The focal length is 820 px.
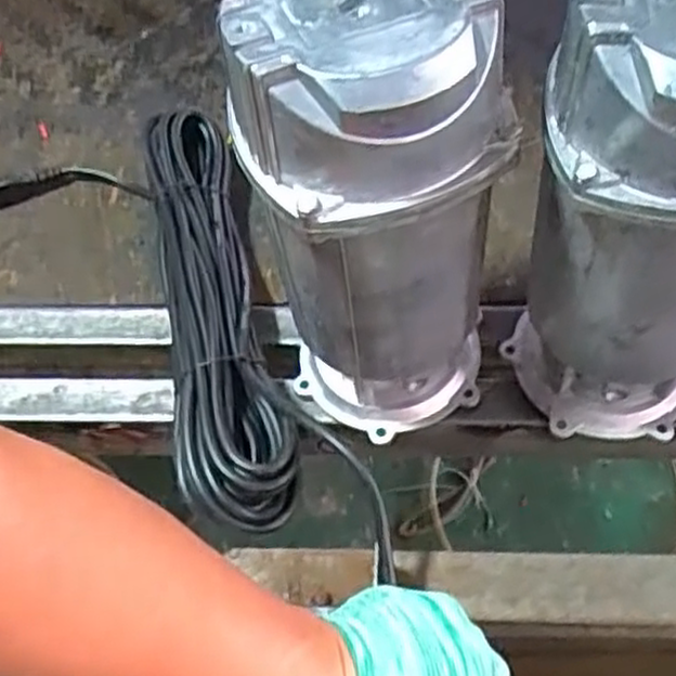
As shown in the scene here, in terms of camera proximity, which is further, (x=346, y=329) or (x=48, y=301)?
(x=48, y=301)

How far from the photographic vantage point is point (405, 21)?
13.22 inches

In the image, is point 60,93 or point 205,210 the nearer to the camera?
point 205,210

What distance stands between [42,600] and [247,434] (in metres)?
0.280

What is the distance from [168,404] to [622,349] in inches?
12.53

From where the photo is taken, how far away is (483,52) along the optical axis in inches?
13.29

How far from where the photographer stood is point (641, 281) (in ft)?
1.309

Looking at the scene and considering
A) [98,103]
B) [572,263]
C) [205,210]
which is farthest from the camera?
[98,103]

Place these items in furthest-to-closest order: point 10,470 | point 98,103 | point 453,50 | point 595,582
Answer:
point 98,103, point 595,582, point 453,50, point 10,470

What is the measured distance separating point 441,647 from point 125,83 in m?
0.633

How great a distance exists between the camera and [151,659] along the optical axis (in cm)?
30.1

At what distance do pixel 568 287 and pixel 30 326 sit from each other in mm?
412

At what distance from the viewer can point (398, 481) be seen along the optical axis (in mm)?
1373

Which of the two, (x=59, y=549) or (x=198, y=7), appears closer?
(x=59, y=549)

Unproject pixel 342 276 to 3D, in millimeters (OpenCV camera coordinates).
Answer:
(3, -32, 418)

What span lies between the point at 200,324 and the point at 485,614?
26.6 centimetres

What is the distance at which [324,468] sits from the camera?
52.87 inches

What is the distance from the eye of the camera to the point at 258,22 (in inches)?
13.47

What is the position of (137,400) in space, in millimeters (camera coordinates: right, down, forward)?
(-143, 44, 595)

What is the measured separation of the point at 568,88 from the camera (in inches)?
14.08

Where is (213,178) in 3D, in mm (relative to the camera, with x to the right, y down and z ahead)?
(-99, -128, 656)

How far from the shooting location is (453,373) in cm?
55.7

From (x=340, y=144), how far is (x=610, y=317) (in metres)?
0.188
